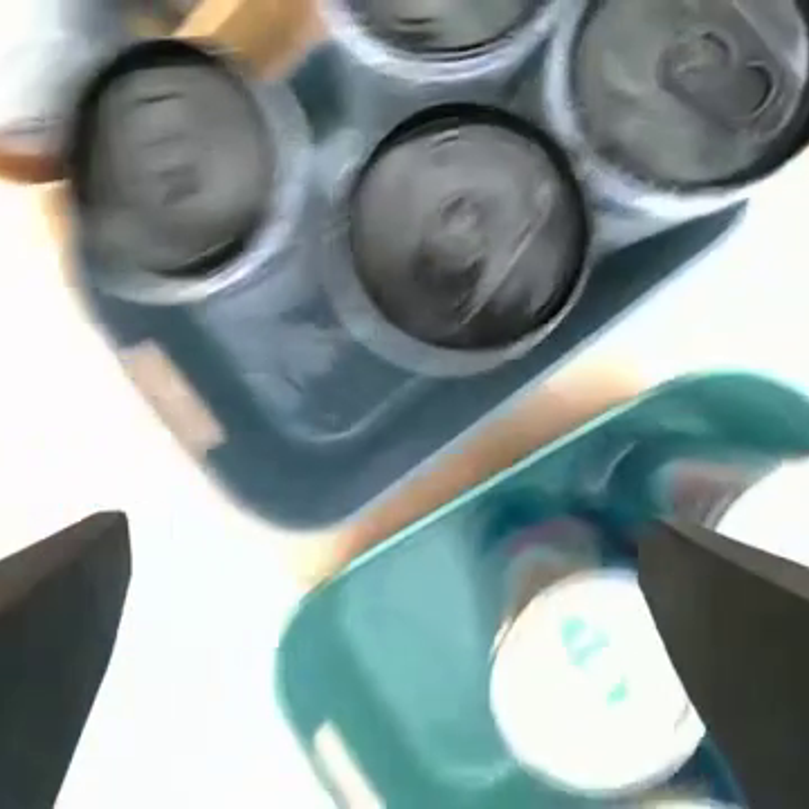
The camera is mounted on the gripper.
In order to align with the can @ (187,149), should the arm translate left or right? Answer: For the can @ (187,149), it's left.
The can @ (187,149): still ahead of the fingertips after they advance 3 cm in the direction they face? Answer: yes
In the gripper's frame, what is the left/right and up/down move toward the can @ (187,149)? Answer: Move 3.8 cm to the left and 5.3 cm up.
